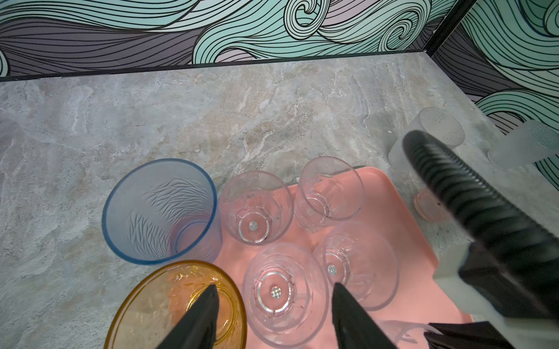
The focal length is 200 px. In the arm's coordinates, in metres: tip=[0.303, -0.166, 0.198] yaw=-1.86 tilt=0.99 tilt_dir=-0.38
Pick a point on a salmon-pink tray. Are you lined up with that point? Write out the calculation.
Salmon-pink tray: pixel (420, 303)
Where the gripper would land if lowered vertically: (256, 293)
Offset right in the picture ≈ 0.238 m
Offset up in the picture ≈ -0.013 m
Picture right, in the arm's axes = (cos(yaw), sin(yaw)) = (cos(-1.86), sin(-1.86)) = (-0.285, -0.958)
Picture up, in the arm's axes = (-sin(yaw), cos(yaw)) = (0.958, -0.285)
Move = offset right × picture right + offset up × picture up = 0.238 × (-0.285, -0.958) + (-0.013) × (0.958, -0.285) = (-0.080, -0.224) m
New position = tip + move = (0.303, -0.166) + (-0.080, -0.224) = (0.223, -0.390) m
Distance to move = √((-0.080)² + (-0.224)²) = 0.238 m
Lined up (within 0.02 m)? 0.238 ≥ 0.02, so no
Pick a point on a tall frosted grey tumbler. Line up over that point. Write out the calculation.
Tall frosted grey tumbler: pixel (162, 224)
Where the gripper would land if lowered vertically: (256, 293)
Offset right in the picture ≈ -0.116 m
Offset up in the picture ≈ 0.067 m
Picture right, in the arm's axes = (cos(yaw), sin(yaw)) = (cos(-1.86), sin(-1.86)) = (-0.285, -0.958)
Picture up, in the arm's axes = (-sin(yaw), cos(yaw)) = (0.958, -0.285)
Move = offset right × picture right + offset up × picture up = -0.116 × (-0.285, -0.958) + 0.067 × (0.958, -0.285) = (0.097, 0.092) m
New position = tip + move = (0.303, -0.166) + (0.097, 0.092) = (0.400, -0.074) m
Distance to move = √(0.097² + 0.092²) = 0.134 m
Lined up already (within 0.02 m)? 0.134 ≥ 0.02, so no
